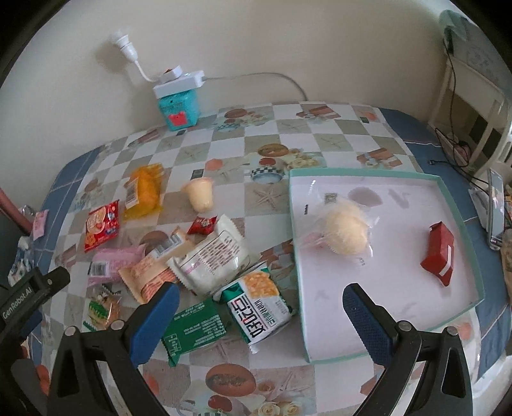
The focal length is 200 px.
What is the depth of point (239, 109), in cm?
41.4
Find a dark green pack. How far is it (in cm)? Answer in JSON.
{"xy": [195, 330], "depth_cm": 16.5}
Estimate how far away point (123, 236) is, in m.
0.256
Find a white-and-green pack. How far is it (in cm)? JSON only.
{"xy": [259, 307], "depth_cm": 17.3}
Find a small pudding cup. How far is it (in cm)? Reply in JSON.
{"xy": [201, 194], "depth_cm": 24.7}
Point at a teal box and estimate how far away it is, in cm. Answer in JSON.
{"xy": [179, 109], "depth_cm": 34.7}
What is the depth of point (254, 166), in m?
0.303
